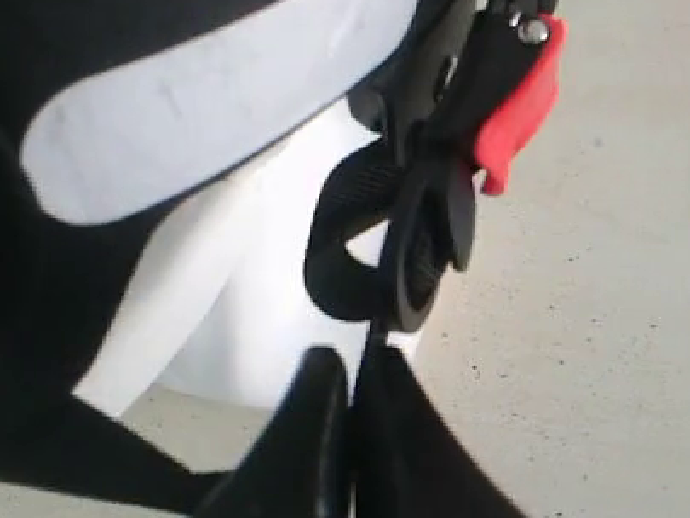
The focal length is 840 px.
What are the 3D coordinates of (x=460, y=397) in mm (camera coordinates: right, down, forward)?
(51, 61, 378)

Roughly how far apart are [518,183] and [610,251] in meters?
0.053

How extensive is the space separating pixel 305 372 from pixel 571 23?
354 millimetres

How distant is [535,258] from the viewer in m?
0.386

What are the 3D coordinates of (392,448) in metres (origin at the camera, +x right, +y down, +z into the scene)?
(0.005, 0.020, 0.091)

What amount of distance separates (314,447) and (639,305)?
0.307 metres

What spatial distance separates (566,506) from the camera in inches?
13.97

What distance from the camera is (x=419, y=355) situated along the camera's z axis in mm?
388

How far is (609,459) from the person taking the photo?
0.355m

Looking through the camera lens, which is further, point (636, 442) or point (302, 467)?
point (636, 442)

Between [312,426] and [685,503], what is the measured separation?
0.295 meters

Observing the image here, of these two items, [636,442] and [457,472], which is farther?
[636,442]

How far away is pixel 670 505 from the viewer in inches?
13.57

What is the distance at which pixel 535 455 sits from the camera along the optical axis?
0.363 m

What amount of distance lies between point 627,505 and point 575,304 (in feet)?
0.275

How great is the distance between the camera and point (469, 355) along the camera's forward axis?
15.05 inches

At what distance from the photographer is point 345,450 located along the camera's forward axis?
99 mm

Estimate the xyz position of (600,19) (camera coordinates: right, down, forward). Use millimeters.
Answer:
(128, -120, 411)

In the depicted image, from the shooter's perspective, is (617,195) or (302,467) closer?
(302,467)

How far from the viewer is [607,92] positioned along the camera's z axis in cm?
40.0
